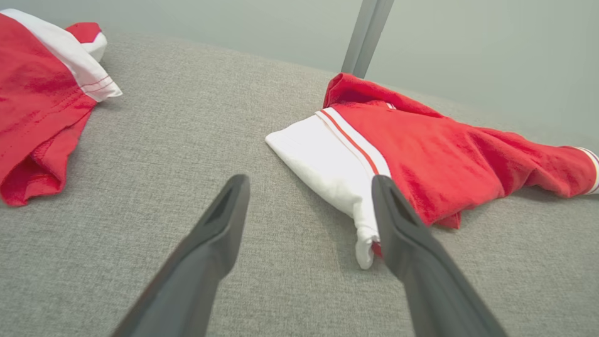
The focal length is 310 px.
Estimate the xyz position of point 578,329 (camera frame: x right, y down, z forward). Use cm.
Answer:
(19.2, 11.1, 20.0)

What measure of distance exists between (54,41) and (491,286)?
36.1 centimetres

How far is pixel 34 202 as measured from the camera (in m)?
0.17

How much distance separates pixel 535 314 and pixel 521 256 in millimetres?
47

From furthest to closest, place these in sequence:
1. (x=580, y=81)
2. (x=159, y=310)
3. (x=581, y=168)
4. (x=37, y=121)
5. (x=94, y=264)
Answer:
(x=580, y=81) → (x=581, y=168) → (x=37, y=121) → (x=94, y=264) → (x=159, y=310)

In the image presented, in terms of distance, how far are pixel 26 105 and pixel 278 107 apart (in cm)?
19.8

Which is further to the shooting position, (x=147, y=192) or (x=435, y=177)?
(x=435, y=177)

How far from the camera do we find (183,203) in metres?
0.20

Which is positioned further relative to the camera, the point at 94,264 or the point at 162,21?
the point at 162,21

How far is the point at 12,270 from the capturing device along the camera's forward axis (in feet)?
0.49

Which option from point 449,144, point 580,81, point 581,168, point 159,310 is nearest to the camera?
point 159,310

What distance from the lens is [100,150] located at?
21.5 cm

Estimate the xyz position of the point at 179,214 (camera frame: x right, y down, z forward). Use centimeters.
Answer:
(-7.5, 2.9, 19.3)

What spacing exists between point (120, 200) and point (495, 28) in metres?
0.87

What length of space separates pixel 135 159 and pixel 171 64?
0.17 m

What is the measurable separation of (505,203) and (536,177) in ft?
0.12

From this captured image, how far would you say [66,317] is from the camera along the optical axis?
0.464 ft

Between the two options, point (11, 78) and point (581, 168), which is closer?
point (11, 78)

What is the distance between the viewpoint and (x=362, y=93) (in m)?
0.30

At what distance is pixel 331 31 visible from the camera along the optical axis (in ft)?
2.34

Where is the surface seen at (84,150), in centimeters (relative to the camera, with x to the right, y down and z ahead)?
(-15.1, -1.3, 21.1)

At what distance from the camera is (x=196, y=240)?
76 mm

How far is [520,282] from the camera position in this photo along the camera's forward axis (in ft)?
0.71
